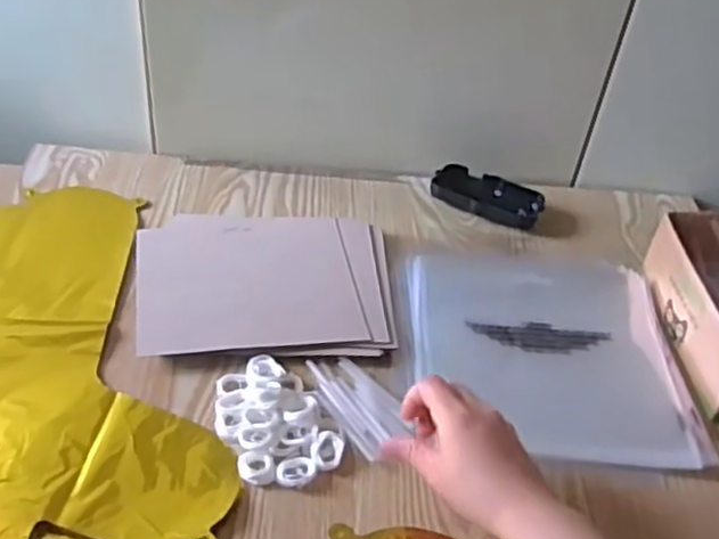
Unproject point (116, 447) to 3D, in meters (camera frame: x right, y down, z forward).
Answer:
(-0.180, 0.132, 0.564)

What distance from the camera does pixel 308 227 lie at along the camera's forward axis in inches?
30.04

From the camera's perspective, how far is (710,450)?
623mm

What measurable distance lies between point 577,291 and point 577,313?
0.03m

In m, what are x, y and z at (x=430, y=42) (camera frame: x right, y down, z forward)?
(0.066, -0.218, 0.773)

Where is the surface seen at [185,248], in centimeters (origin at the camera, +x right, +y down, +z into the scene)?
(-16.4, -1.9, 72.4)

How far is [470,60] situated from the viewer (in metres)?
0.79

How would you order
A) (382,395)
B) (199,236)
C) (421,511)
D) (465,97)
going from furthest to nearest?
(465,97)
(199,236)
(382,395)
(421,511)

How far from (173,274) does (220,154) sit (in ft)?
0.68

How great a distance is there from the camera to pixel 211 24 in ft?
2.52

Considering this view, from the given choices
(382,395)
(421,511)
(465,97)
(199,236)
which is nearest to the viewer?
(421,511)

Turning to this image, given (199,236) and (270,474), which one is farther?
(199,236)

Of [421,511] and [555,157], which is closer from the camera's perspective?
[421,511]

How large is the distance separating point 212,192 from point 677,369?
0.47 meters

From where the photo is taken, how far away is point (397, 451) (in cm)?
53.6

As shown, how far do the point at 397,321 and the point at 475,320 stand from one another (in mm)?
69

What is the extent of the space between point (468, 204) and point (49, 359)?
0.44 m

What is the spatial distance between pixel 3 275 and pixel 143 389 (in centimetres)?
19.5

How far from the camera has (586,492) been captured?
1.941 feet

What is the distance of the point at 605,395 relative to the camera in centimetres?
66.1

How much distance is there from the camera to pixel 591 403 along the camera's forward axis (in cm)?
65.6

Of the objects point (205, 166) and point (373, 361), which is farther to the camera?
point (205, 166)

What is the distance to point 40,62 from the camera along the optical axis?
0.90 meters
